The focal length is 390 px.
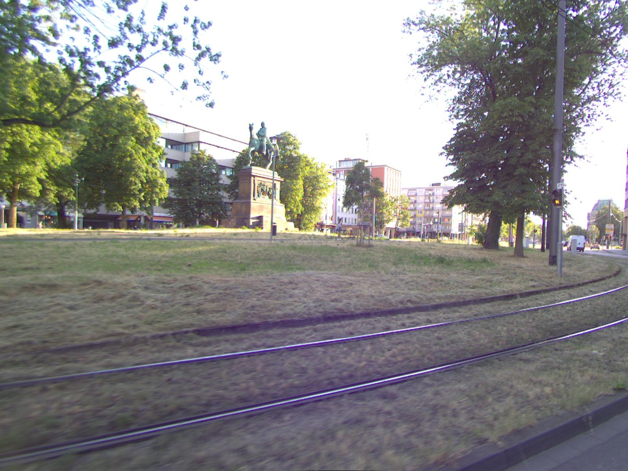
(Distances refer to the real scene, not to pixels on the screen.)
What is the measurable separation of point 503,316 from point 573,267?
1109 centimetres

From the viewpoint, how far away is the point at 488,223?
2796 cm

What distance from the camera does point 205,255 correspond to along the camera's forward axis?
12214 millimetres

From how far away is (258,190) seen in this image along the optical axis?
38759 mm

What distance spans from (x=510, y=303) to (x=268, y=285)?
16.9 feet

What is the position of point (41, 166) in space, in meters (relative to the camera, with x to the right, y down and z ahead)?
(-26.29, -6.40, 39.50)

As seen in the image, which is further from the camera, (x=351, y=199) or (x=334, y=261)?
(x=351, y=199)

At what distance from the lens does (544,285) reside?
1021cm

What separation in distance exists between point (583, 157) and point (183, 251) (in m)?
25.0

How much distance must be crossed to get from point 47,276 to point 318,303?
5.06m

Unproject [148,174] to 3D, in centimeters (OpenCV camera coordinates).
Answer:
(-1848, -654, 4494)

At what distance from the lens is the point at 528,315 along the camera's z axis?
686 cm

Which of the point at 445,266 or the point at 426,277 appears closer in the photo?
the point at 426,277

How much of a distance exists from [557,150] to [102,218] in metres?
85.5

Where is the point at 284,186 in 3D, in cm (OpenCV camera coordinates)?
(-429, -696, 5775)

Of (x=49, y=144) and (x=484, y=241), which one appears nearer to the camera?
(x=484, y=241)

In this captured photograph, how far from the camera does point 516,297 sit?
881 cm

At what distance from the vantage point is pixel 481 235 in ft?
94.7

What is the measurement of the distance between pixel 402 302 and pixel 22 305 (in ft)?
19.9

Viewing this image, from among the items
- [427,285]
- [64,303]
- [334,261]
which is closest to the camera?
[64,303]

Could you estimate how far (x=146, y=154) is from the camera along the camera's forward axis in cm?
4589

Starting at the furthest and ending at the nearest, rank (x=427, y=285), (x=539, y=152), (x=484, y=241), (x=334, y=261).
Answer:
1. (x=484, y=241)
2. (x=539, y=152)
3. (x=334, y=261)
4. (x=427, y=285)

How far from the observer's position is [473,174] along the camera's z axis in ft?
60.9
